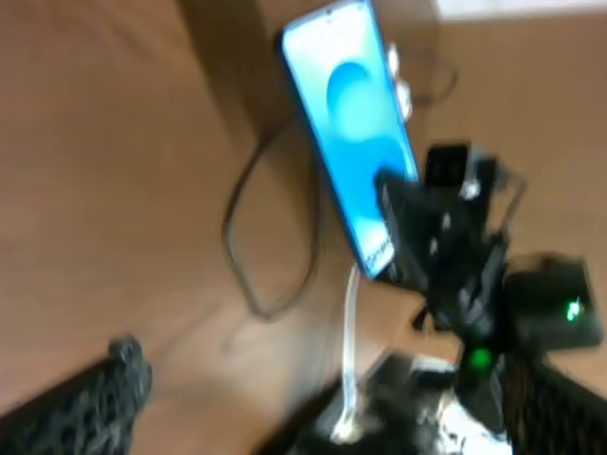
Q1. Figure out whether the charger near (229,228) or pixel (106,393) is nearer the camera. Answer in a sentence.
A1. In this photo, of pixel (106,393) and the charger near (229,228), the one closer to the camera is pixel (106,393).

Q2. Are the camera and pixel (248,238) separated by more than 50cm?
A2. no

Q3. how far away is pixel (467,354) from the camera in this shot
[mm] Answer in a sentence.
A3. The distance from the camera to pixel (467,354) is 340mm.

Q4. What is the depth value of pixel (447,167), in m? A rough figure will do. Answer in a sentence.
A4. The distance between the lens and pixel (447,167) is 0.32m.

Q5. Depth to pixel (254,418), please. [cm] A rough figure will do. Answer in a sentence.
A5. The camera sees pixel (254,418) at a depth of 46cm.

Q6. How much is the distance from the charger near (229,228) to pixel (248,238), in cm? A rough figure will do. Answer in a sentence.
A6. Going straight from the charger near (229,228) to pixel (248,238) covers 3cm.

